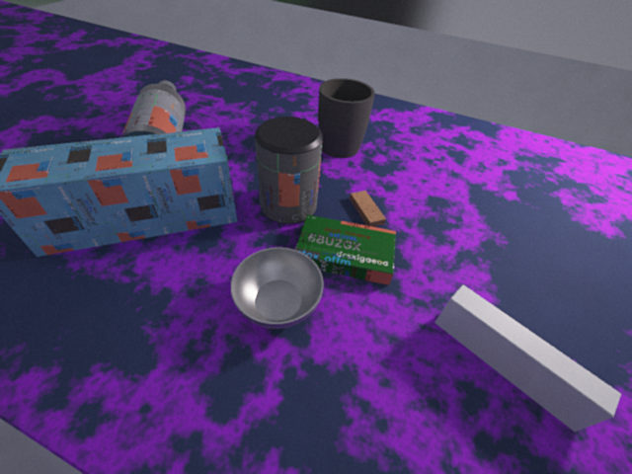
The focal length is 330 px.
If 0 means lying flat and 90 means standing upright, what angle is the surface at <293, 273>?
approx. 44°

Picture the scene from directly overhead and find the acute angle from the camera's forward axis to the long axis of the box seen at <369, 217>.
approx. 25°

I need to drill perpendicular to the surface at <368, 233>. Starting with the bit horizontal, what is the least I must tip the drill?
approx. 90°

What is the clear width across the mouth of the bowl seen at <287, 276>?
approx. 0.084 metres

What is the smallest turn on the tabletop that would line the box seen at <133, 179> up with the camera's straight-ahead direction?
approx. 68°

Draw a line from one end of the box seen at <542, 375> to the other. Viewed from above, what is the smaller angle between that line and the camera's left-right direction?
approx. 46°

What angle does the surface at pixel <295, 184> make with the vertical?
approx. 0°

